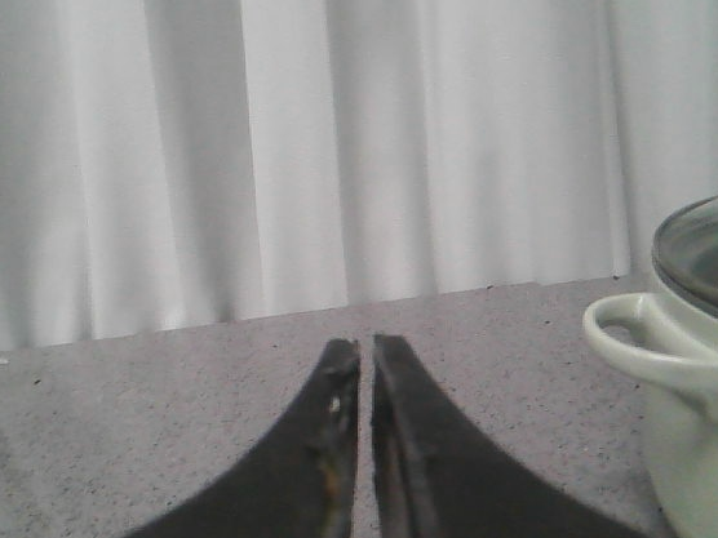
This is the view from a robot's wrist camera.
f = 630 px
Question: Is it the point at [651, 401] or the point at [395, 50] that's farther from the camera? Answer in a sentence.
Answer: Comparing the point at [651, 401] with the point at [395, 50], the object at greater depth is the point at [395, 50].

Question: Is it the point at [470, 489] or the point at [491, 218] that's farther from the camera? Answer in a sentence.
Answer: Comparing the point at [470, 489] with the point at [491, 218], the object at greater depth is the point at [491, 218].

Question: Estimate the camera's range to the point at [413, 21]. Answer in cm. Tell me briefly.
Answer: The point at [413, 21] sits 60.3 centimetres from the camera.

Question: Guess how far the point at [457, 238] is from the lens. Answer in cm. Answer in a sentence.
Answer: The z-distance from the camera to the point at [457, 238] is 65.8 centimetres.

